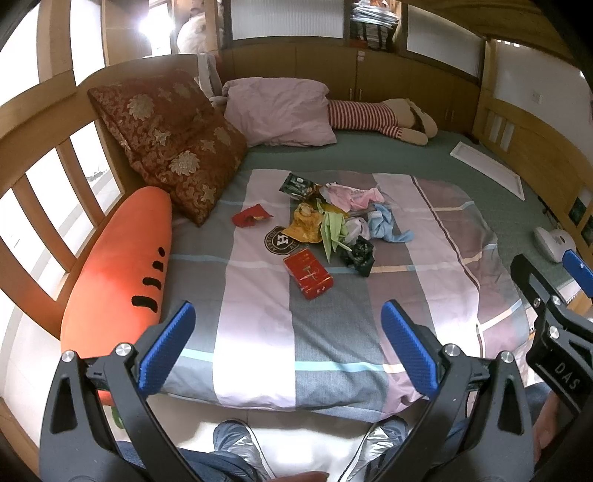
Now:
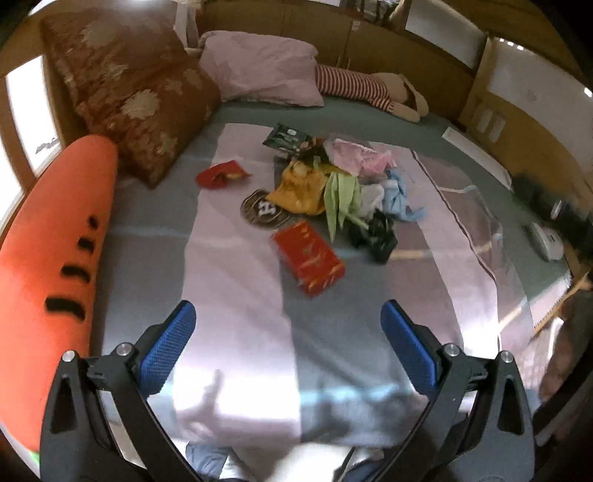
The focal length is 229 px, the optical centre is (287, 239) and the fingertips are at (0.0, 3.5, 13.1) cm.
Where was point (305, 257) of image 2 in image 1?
[305, 273]
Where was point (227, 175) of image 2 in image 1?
[254, 217]
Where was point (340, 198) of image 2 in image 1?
[331, 230]
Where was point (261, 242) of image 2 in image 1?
[277, 263]
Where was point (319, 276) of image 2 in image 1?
[314, 285]
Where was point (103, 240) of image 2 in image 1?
[167, 263]
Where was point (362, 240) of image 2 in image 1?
[350, 259]
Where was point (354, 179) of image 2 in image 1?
[342, 215]
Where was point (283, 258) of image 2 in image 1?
[291, 274]
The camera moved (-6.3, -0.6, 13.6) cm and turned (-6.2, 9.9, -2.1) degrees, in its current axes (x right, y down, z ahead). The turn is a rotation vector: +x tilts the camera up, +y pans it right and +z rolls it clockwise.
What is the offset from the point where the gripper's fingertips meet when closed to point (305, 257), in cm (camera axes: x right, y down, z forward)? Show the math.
Same point in image 1: (305, 273)
Lens distortion: small
Without the rotation = (305, 273) rotated by (6.2, -9.9, 2.1) degrees = (265, 248)
Disparity in x = 265 - 305 = -40 px
Pixels from centre = 265 - 287 = -22 px
Depth = (focal length * move right - pixels from centre * move ahead) / disparity = (229 * (-6.3) - (-22) * 13.6) / (-40) = (-1442.7 - (-299.2)) / (-40) = -1143.5 / (-40) = 28.6 cm
Right of the camera = (x - centre x) * depth / focal length = (305 - 287) * 28.6 / 229 = 2.2 cm
Down from the camera = (y - centre y) * depth / focal length = (257 - 239) * 28.6 / 229 = 2.2 cm
Offset = (right, down, depth) - fingertips = (2.2, 2.2, 28.6) - (0.0, 3.5, 13.1) = (2.2, -1.3, 15.5) cm
If I closed now, would that point be between the fingertips? no
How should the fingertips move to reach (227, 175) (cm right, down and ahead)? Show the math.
Same point in image 1: (254, 217)
Lens distortion: too large to triangulate
Depth by eye ~ 34.4 cm
Right of the camera ~ -9.5 cm
Down from the camera ~ -10.1 cm
Offset = (right, down, depth) - fingertips = (-9.5, -10.1, 34.4) - (0.0, 3.5, 13.1) = (-9.5, -13.6, 21.3) cm
If I closed now, would that point be between the fingertips? no
